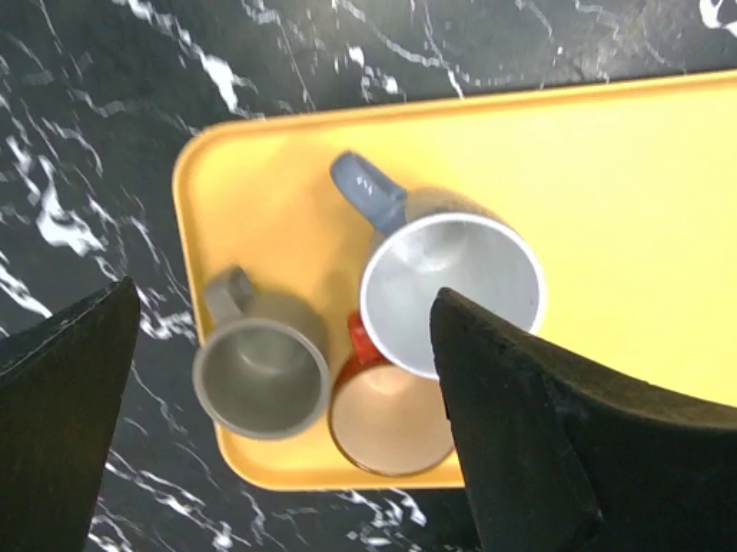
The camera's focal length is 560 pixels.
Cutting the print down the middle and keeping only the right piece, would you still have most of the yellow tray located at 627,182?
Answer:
yes
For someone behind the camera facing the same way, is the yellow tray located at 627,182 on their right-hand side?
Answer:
yes
